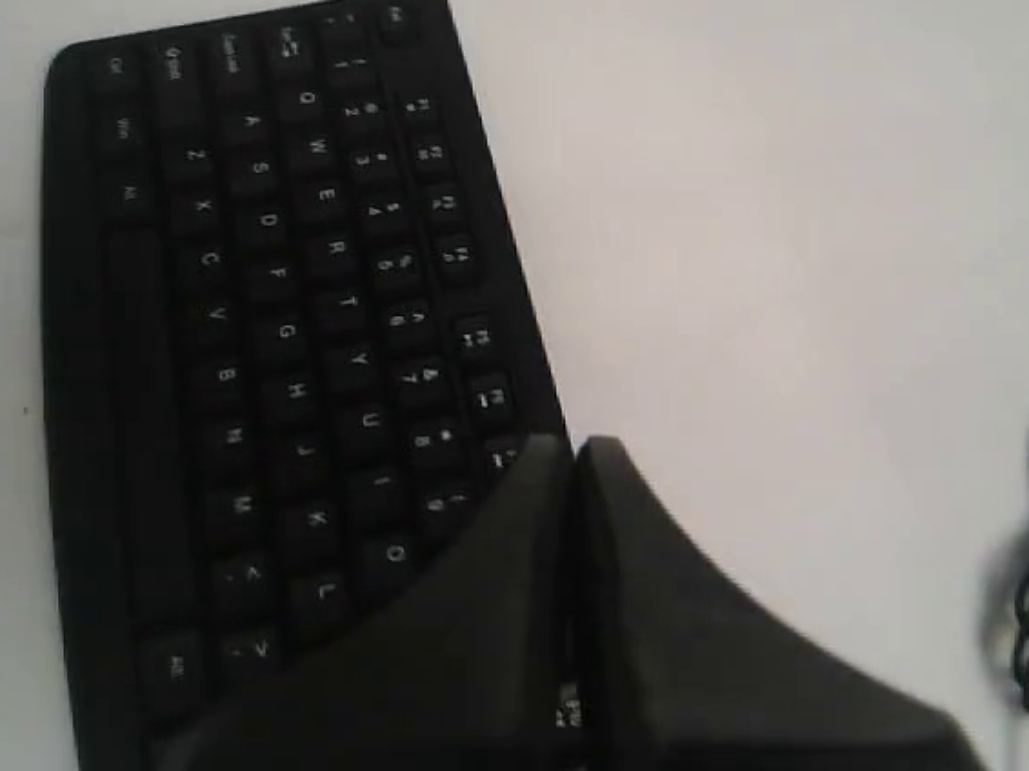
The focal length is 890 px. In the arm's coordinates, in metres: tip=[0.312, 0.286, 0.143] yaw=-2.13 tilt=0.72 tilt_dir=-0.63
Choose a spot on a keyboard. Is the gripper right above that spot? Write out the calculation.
Keyboard: pixel (297, 371)
Going straight down, the gripper lands at: (520, 595)
Offset right in the picture ≈ -0.069 m
Offset up in the picture ≈ 0.061 m
Picture right, in the arm's axes = (cos(yaw), sin(yaw)) = (cos(-2.13), sin(-2.13)) = (-0.531, -0.848)
Picture up, in the arm's axes = (-sin(yaw), cos(yaw)) = (0.848, -0.531)
Move = offset right × picture right + offset up × picture up = -0.069 × (-0.531, -0.848) + 0.061 × (0.848, -0.531) = (0.088, 0.026) m
Target = tip + move = (0.312, 0.286) + (0.088, 0.026) = (0.400, 0.312) m
Distance to move = √(0.088² + 0.026²) = 0.092 m
Lined up (within 0.02 m)? 0.092 ≥ 0.02, so no
